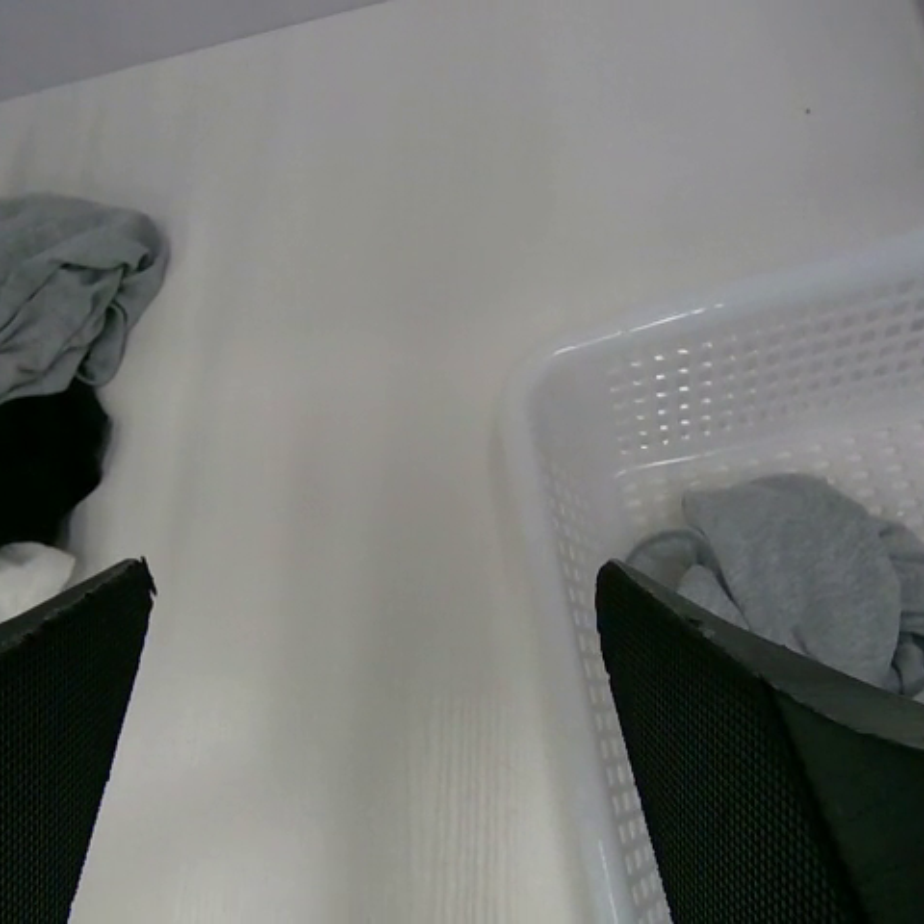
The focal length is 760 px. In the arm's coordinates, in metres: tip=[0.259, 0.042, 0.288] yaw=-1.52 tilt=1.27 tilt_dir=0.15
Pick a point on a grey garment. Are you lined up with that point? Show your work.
Grey garment: pixel (792, 557)
Going straight down, the gripper lands at: (535, 697)
Error right in the picture ≈ 0.118 m
Error up in the picture ≈ 0.046 m
Picture right, in the arm's axes = (cos(yaw), sin(yaw)) = (cos(-1.52), sin(-1.52)) = (0.051, -0.999)
Picture up, in the arm's axes = (-sin(yaw), cos(yaw)) = (0.999, 0.051)
Move = error right · picture right + error up · picture up = 0.118 · (0.051, -0.999) + 0.046 · (0.999, 0.051) = (0.052, -0.116) m
Target = tip + move = (0.259, 0.042) + (0.052, -0.116) = (0.311, -0.074) m
Length of the move = √(0.052² + (-0.116)²) = 0.127 m
Lined up (within 0.02 m)? 0.127 ≥ 0.02, so no
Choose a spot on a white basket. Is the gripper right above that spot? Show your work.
White basket: pixel (693, 339)
Going straight down, the gripper lands at: (535, 697)
Error right in the picture ≈ 0.093 m
Error up in the picture ≈ 0.144 m
Picture right, in the arm's axes = (cos(yaw), sin(yaw)) = (cos(-1.52), sin(-1.52)) = (0.051, -0.999)
Picture up, in the arm's axes = (-sin(yaw), cos(yaw)) = (0.999, 0.051)
Move = error right · picture right + error up · picture up = 0.093 · (0.051, -0.999) + 0.144 · (0.999, 0.051) = (0.149, -0.086) m
Target = tip + move = (0.259, 0.042) + (0.149, -0.086) = (0.408, -0.044) m
Length of the move = √(0.149² + (-0.086)²) = 0.172 m
Lined up (within 0.02 m)? 0.172 ≥ 0.02, so no
